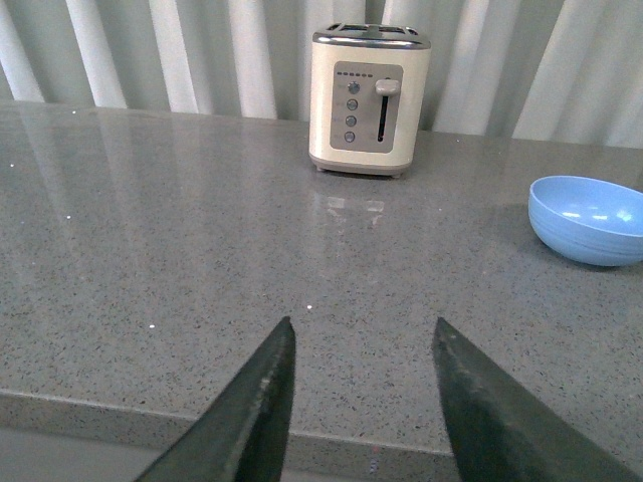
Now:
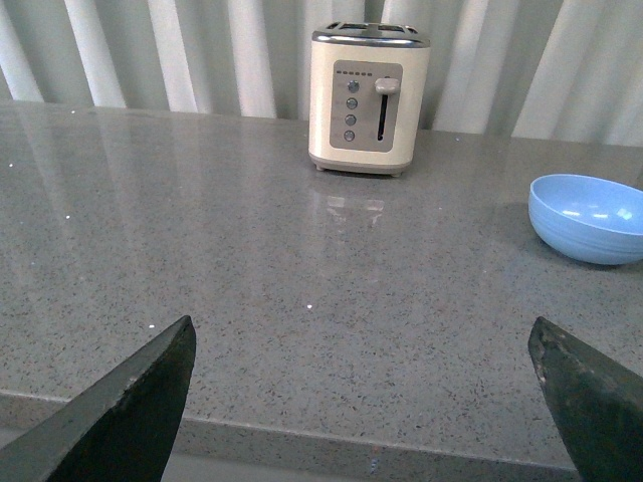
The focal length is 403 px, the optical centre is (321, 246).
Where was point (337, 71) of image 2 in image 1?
[337, 73]
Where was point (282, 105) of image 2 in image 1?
[283, 106]
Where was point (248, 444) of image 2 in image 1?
hidden
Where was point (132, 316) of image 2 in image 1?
[132, 316]
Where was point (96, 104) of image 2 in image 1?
[98, 105]
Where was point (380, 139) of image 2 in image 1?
[380, 140]
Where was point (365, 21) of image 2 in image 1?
[365, 22]
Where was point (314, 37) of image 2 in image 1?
[315, 38]
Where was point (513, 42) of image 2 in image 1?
[514, 44]
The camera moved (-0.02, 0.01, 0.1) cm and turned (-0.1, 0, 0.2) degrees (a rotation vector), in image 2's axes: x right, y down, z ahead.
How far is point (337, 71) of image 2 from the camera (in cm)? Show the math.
Same point in image 1: (337, 73)
Lens distortion: small
Corrected for the turn = (337, 73) rotated by (0.1, 0, -0.2) degrees = (336, 72)
Disparity in x = 336 - 337 = -1 px, too small to triangulate
Depth ≈ 48.8 cm
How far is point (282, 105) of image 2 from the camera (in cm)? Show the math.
Same point in image 1: (283, 106)
Lens distortion: small
Corrected for the turn = (283, 106) rotated by (0.1, 0, -0.2) degrees = (282, 105)
Disparity in x = 282 - 282 = 0 px, too small to triangulate
Depth ≈ 81.7 cm
